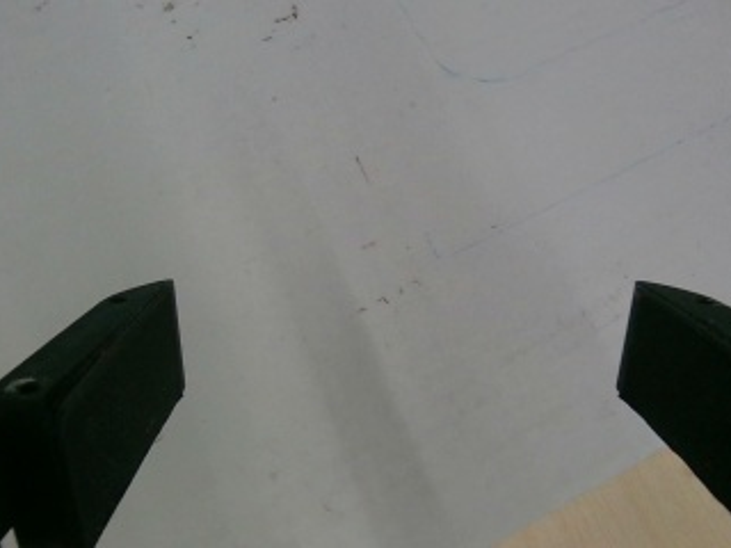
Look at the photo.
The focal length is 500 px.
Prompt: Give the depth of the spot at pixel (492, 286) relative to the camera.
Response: I'd say 23.9 cm.

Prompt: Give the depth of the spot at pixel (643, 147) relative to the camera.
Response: I'd say 26.1 cm.

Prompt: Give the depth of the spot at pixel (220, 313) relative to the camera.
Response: I'd say 22.9 cm.

